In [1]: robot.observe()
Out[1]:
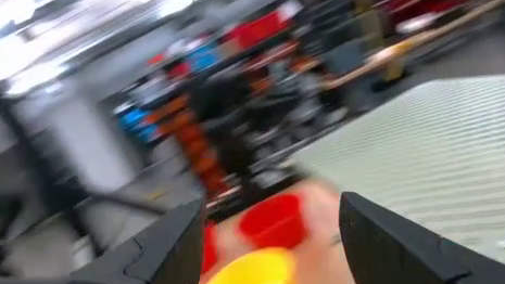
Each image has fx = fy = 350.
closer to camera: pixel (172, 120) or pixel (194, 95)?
The nearer one is pixel (194, 95).
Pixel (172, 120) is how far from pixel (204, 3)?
~1.88 meters
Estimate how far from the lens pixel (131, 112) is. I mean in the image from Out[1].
It's 4.07 meters away.
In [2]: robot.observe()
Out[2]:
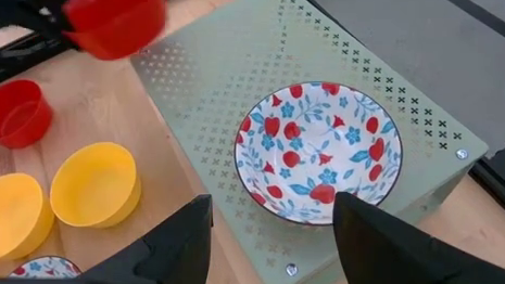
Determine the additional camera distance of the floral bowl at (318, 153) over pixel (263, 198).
The floral bowl at (318, 153) is farther by 0.05 meters.
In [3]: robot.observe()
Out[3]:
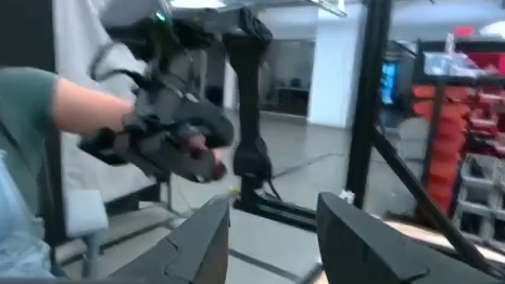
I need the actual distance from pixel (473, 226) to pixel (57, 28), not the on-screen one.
They're about 2.54 meters apart.
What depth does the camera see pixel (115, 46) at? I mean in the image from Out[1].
Roughly 3.98 meters from the viewpoint.
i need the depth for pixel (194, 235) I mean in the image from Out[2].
Estimated at 0.08 meters.
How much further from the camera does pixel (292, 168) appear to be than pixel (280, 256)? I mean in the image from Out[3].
1.65 meters behind.
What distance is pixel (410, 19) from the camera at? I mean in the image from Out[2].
Roughly 1.68 meters from the viewpoint.
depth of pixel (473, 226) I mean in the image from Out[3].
The depth is 2.11 meters.
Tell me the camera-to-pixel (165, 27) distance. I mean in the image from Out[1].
Maybe 4.04 meters.
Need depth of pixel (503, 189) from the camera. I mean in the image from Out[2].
Estimated at 0.39 meters.
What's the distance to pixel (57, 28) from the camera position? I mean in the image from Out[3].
It's about 1.74 meters away.
